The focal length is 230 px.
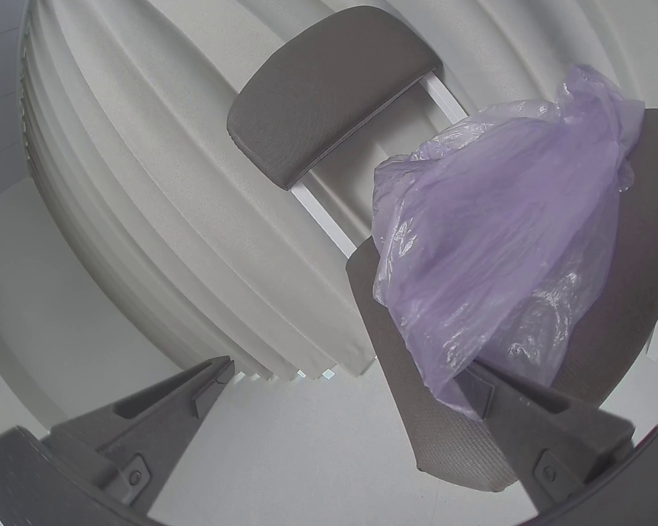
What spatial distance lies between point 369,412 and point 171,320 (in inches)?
48.66

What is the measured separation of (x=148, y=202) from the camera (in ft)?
2.119

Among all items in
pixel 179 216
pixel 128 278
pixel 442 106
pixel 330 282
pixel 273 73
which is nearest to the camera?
pixel 273 73

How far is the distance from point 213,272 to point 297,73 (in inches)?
25.23

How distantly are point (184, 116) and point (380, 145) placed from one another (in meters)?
0.423

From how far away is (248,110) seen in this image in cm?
34.9

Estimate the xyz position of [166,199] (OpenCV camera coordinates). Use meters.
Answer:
(-0.508, -0.189, 0.630)

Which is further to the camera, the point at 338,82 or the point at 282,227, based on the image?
the point at 282,227

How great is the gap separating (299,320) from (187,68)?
733mm

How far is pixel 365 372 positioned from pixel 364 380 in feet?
0.111

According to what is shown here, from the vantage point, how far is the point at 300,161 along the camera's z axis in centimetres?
37.8

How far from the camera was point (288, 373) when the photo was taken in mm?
1015

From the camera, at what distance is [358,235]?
0.563m

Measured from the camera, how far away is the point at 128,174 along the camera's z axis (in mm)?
599

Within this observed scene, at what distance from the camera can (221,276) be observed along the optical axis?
2.458ft

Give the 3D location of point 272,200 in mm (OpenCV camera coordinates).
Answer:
(-118, -128, 473)

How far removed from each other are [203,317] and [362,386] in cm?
79.3

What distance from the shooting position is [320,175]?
1.608ft

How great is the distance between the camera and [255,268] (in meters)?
0.646

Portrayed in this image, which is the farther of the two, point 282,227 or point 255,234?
point 255,234

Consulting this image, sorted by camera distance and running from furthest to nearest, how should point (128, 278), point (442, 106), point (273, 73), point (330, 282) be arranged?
1. point (128, 278)
2. point (330, 282)
3. point (442, 106)
4. point (273, 73)

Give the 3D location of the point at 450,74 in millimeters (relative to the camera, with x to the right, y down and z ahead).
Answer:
(221, -338, 314)

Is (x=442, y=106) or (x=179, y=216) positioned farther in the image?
(x=179, y=216)
